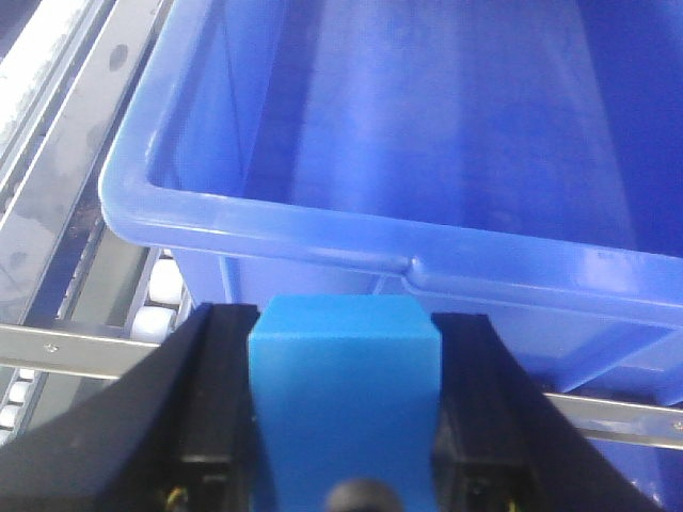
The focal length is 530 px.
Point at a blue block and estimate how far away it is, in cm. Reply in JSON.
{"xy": [345, 367], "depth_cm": 9.4}
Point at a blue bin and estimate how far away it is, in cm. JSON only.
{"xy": [473, 157], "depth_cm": 42.9}
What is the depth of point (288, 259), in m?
0.191
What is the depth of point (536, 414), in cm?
8.4
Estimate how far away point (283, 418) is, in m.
0.095
